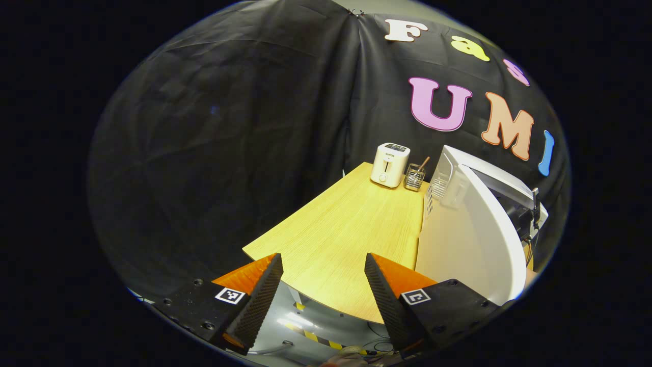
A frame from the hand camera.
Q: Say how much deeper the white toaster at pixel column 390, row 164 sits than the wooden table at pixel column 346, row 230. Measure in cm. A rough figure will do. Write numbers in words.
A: Eighteen centimetres
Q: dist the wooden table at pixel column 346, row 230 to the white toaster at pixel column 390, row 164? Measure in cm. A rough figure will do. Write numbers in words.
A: Thirty-three centimetres
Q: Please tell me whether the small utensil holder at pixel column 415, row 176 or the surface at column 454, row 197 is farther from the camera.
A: The small utensil holder at pixel column 415, row 176
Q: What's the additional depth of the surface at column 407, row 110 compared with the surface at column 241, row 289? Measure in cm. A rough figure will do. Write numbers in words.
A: Fifty-seven centimetres
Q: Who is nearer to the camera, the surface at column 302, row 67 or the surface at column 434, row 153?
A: The surface at column 302, row 67
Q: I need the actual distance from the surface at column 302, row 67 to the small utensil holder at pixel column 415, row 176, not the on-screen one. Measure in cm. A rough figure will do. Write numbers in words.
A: Sixty-six centimetres
